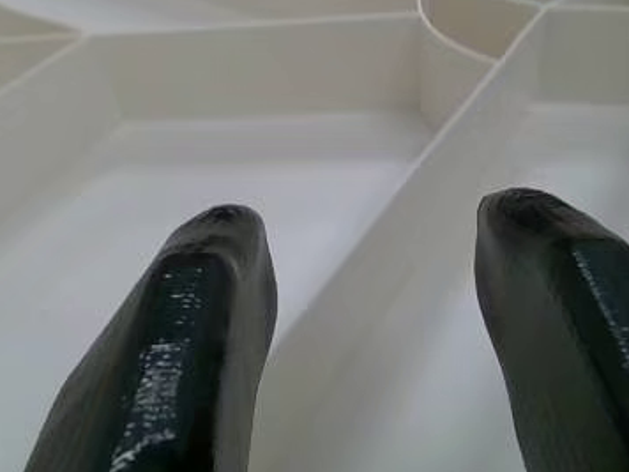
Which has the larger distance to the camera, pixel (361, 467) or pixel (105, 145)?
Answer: It would be pixel (105, 145).
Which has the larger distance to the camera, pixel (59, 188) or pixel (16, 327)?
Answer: It would be pixel (59, 188).
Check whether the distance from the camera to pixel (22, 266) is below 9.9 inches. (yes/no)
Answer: Yes
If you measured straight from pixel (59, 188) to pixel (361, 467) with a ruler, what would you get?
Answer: Around 4.3 inches, point to point.
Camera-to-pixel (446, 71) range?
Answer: 7.1 inches, roughly.
